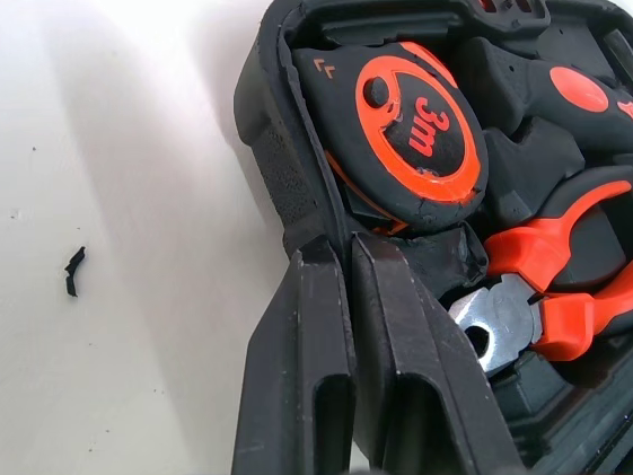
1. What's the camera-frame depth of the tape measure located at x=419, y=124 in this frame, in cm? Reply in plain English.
In camera coordinates, the tape measure located at x=419, y=124 has a depth of 11.7 centimeters.
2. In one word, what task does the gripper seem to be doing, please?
Grasping
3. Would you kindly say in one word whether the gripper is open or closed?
Closed
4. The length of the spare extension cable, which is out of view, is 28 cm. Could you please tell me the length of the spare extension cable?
28 cm
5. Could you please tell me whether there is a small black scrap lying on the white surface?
Yes, there is.
